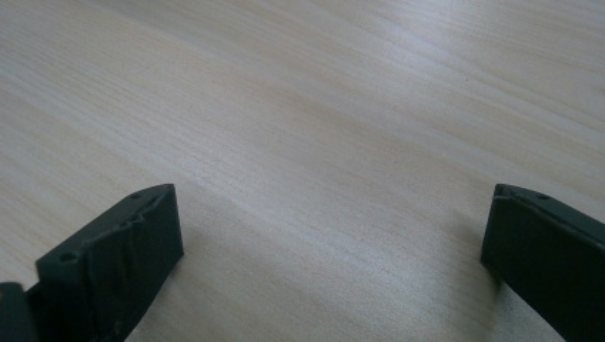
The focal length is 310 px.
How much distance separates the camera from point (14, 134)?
12.8 centimetres

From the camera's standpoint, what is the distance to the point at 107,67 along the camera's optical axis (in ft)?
0.466

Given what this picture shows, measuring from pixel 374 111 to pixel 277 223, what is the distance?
0.061 metres

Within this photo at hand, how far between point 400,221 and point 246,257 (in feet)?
0.180

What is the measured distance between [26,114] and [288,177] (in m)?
0.117

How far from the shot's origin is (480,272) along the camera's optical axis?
10.1 centimetres

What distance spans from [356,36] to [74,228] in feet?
0.465

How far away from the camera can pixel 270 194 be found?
0.115 m

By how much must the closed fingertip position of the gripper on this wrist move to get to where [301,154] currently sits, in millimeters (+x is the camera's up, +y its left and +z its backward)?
(13, 9, -9)

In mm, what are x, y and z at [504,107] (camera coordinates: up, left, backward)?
(26, -85, -129)

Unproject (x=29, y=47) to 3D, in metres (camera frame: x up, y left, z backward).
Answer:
(0.059, 0.131, -0.149)

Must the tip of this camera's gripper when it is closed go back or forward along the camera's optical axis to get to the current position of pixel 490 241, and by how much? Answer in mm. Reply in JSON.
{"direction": "back", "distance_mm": 29}

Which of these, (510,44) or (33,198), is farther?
(510,44)

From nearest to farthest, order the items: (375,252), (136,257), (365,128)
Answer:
(136,257) < (375,252) < (365,128)

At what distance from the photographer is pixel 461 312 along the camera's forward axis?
97mm

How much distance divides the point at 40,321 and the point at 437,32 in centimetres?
17.1

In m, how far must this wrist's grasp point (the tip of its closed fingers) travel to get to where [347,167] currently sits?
0.013

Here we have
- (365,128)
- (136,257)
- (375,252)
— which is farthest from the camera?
(365,128)

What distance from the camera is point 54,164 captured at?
121 mm

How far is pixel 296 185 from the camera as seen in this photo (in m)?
0.116

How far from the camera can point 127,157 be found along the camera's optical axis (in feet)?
0.401

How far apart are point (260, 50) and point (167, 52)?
44mm

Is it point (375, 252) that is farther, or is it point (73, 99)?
point (73, 99)

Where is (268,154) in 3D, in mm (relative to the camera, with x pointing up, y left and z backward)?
(6, 13, -121)

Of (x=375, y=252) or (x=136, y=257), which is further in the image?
(x=375, y=252)

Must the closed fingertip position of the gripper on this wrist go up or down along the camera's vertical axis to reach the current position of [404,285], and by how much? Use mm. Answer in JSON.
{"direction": "down", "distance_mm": 31}

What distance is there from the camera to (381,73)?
0.452 ft
